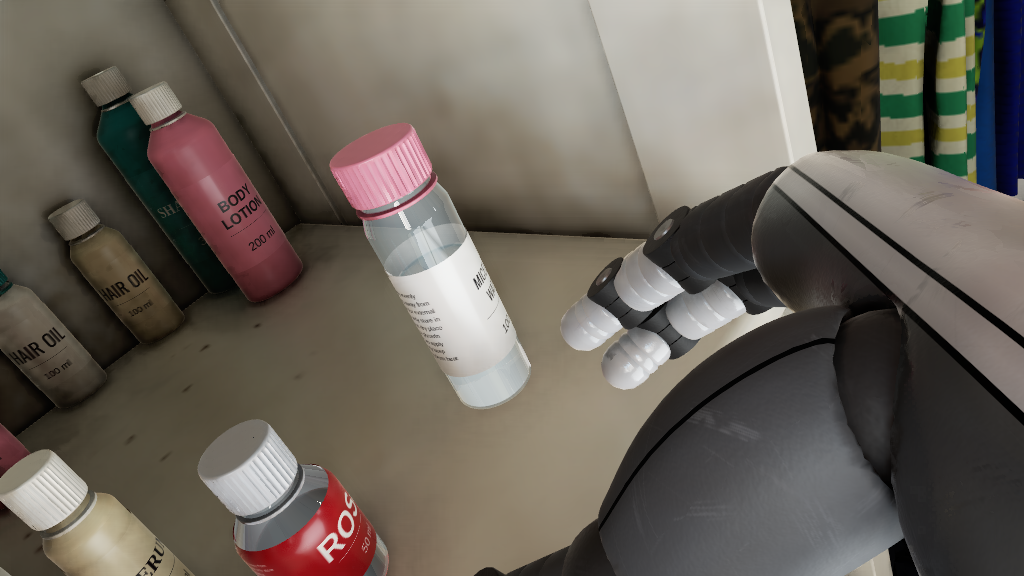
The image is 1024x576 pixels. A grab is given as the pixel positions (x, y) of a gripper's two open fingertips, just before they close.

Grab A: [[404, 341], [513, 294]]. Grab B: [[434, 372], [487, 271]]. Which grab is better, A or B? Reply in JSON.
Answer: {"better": "A", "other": "blocked"}

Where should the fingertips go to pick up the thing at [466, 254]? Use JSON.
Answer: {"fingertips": [[395, 351], [525, 285]]}

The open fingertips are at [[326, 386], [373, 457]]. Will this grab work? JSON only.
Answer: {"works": false, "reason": "misses"}

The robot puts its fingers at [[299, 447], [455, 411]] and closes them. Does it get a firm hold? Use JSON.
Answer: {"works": false, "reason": "slips"}

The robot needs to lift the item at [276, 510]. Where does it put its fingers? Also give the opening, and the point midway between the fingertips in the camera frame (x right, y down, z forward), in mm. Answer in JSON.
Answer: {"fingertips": [[220, 553], [334, 456]], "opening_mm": 51, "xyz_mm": [-86, 80, 262]}

